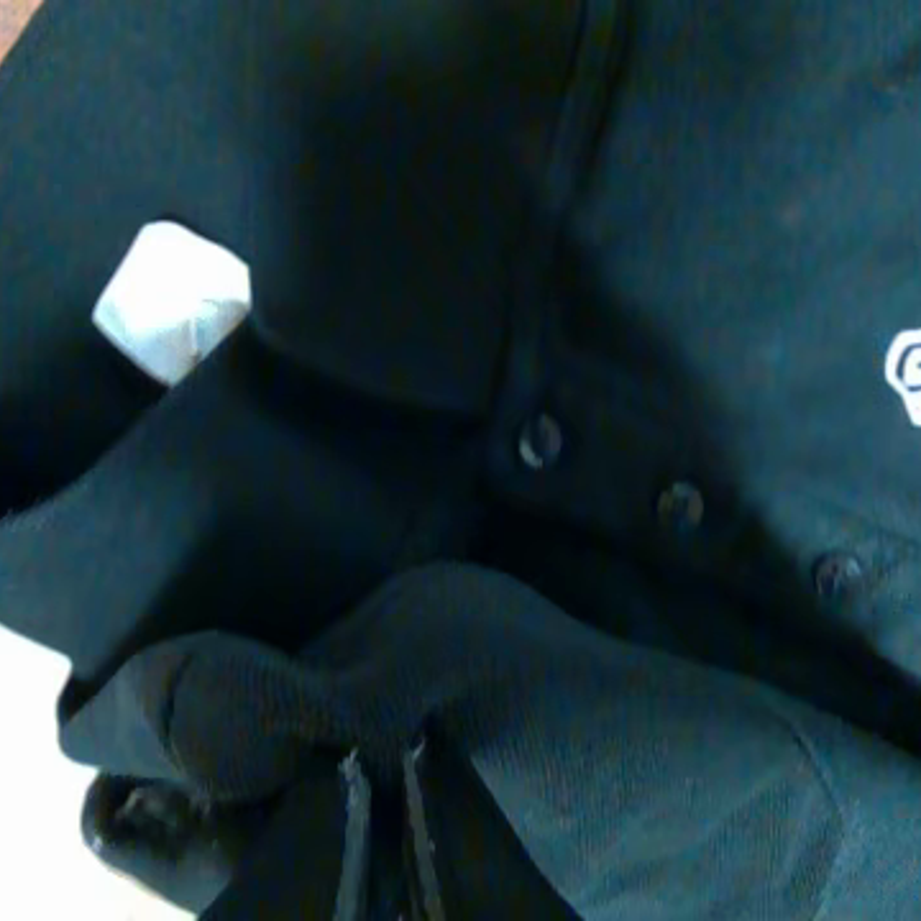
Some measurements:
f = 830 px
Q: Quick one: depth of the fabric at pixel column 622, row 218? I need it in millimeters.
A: roughly 179 mm
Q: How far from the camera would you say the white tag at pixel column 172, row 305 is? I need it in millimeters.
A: roughly 174 mm
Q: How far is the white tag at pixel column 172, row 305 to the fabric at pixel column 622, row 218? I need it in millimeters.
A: roughly 98 mm
